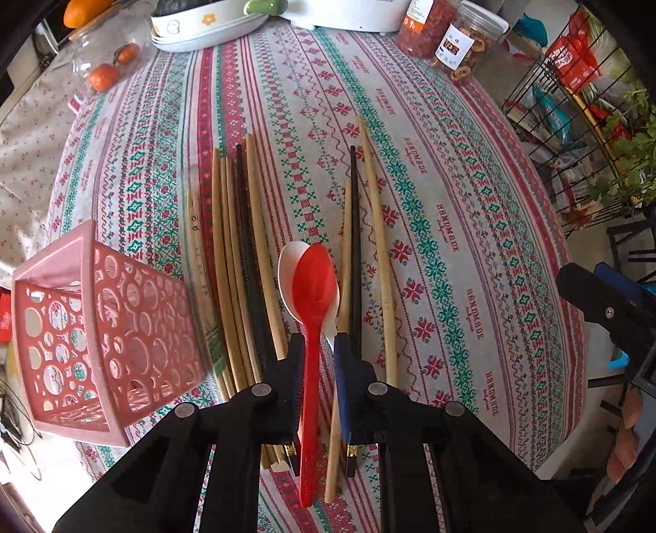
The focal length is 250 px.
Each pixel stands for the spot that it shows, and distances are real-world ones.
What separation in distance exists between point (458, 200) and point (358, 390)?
7.32 inches

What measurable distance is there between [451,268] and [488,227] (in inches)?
2.53

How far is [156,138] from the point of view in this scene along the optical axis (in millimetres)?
171

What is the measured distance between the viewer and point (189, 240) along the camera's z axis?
0.520ft

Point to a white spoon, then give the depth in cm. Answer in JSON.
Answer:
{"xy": [289, 256], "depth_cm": 14.8}

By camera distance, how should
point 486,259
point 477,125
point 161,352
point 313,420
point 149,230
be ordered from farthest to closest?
1. point 477,125
2. point 486,259
3. point 149,230
4. point 313,420
5. point 161,352

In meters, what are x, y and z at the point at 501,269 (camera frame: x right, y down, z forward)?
(0.159, -0.006, 0.180)

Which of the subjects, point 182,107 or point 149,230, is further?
point 182,107

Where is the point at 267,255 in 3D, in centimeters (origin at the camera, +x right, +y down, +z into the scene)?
(-3.5, -1.4, 16.2)

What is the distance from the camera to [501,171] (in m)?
0.20

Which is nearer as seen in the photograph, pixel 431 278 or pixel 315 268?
pixel 315 268

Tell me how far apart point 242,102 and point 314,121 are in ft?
0.24

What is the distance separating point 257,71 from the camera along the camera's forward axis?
196mm

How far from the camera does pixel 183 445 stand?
50 mm

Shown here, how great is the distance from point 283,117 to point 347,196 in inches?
3.86

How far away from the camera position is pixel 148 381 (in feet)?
0.27

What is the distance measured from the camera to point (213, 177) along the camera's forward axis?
16.8 centimetres

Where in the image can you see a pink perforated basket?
(102, 328)

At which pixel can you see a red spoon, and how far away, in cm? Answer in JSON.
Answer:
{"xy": [313, 282], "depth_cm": 15.0}

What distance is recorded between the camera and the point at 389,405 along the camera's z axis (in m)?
0.07
